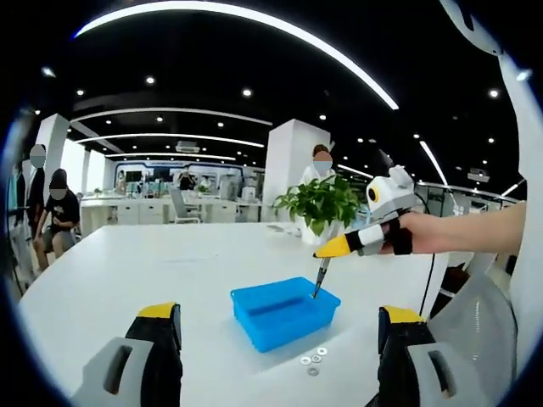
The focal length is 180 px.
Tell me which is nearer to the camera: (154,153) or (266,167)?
(266,167)

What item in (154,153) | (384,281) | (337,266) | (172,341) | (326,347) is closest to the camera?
(172,341)

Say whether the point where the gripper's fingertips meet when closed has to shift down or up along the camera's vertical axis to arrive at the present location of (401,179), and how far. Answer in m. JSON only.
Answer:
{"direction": "up", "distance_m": 0.124}

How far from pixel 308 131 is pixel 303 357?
3457 millimetres

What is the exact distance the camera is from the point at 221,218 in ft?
8.821

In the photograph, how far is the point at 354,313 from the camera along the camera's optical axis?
1.067ft

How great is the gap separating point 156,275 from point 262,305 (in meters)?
0.301

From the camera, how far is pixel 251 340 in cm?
23.1

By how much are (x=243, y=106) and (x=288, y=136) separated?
107.5 centimetres

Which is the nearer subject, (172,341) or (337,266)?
(172,341)

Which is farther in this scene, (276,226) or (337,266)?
(276,226)

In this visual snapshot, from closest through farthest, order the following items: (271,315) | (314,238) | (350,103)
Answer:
1. (271,315)
2. (314,238)
3. (350,103)

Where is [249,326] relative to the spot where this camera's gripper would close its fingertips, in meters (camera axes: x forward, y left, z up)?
(0.115, 0.052, -0.100)

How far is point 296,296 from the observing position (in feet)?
1.213

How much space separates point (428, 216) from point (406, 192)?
0.052 metres

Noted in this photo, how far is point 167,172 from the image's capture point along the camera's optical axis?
4370 mm

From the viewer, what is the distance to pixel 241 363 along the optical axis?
190mm

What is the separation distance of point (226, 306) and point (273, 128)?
13.846 ft

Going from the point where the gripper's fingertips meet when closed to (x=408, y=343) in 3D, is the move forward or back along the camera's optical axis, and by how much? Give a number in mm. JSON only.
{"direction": "back", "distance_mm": 65}

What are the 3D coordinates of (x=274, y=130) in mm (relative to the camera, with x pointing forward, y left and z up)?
(3518, 154, 1966)

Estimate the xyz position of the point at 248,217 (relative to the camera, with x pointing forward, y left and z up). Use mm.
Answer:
(3828, 721, 75)

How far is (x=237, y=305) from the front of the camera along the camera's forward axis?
26.1 cm

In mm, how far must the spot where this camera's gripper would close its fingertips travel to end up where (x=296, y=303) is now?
271

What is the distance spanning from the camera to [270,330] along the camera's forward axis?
210mm

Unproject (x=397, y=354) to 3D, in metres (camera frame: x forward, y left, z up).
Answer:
(0.049, -0.050, -0.057)

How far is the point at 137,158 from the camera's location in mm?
3986

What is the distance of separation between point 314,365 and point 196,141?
563.4cm
